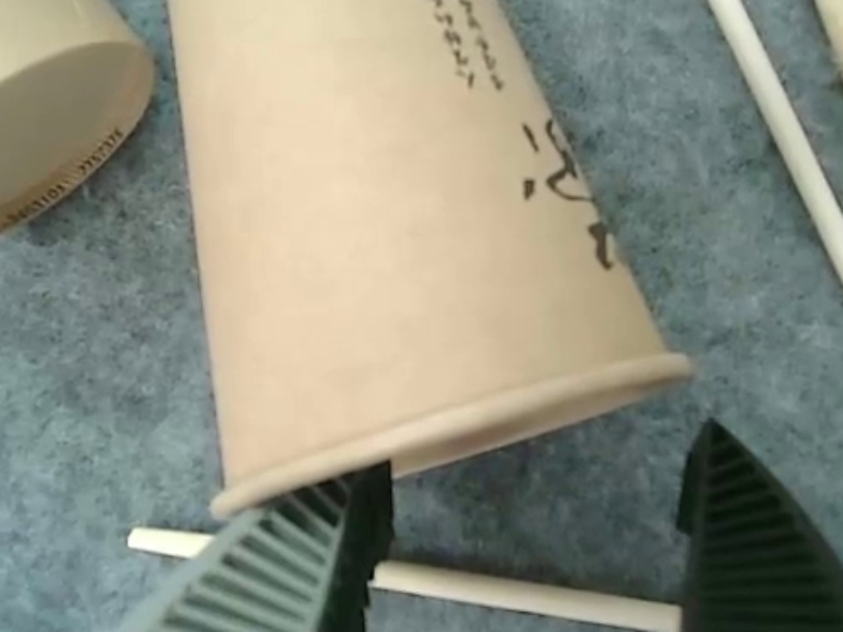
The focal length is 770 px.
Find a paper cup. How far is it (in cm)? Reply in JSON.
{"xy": [424, 300], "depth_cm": 9.5}
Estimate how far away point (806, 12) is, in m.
0.171
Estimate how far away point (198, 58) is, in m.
0.120
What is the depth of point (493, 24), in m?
0.116
